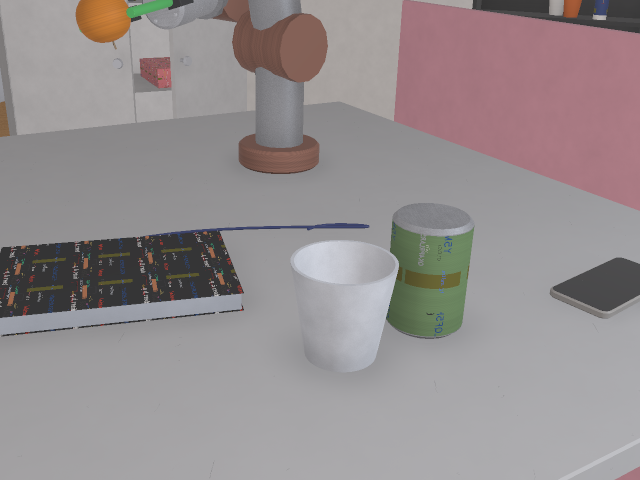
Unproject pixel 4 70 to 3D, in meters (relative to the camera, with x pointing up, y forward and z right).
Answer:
(0.489, 2.069, -0.911)

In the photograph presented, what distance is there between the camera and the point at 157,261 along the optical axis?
29.69 inches

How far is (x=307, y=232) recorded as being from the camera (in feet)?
2.925

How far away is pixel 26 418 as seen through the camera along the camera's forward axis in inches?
21.25

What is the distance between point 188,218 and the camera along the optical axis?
0.922 metres

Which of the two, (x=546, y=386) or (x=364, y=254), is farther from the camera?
(x=364, y=254)

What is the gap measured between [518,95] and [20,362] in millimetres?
1057

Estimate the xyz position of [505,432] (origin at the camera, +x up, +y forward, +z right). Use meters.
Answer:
(-0.146, 0.542, 0.140)

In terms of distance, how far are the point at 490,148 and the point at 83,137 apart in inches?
30.96

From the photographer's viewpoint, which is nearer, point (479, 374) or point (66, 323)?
point (479, 374)

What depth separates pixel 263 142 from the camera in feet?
3.657

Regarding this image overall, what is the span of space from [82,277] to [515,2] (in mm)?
2353

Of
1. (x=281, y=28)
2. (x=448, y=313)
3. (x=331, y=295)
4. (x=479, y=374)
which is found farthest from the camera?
(x=281, y=28)

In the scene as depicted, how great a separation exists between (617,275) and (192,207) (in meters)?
0.533

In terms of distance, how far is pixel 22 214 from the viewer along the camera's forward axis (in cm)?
91.8

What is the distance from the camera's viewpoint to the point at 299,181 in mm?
1073

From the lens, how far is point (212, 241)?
0.807 meters
